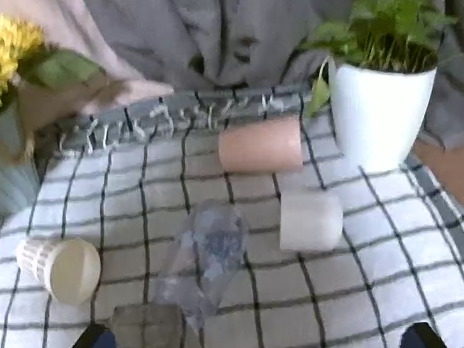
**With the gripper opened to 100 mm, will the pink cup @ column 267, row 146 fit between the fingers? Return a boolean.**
true

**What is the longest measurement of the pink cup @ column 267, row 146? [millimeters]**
106

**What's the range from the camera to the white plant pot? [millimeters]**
442

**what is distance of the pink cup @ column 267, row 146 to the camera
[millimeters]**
491

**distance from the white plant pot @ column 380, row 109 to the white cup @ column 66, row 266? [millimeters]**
399

